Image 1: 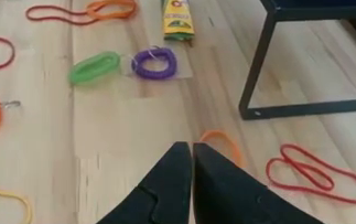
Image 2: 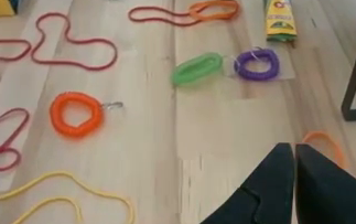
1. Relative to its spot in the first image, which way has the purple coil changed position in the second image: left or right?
right
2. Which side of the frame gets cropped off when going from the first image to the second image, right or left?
right
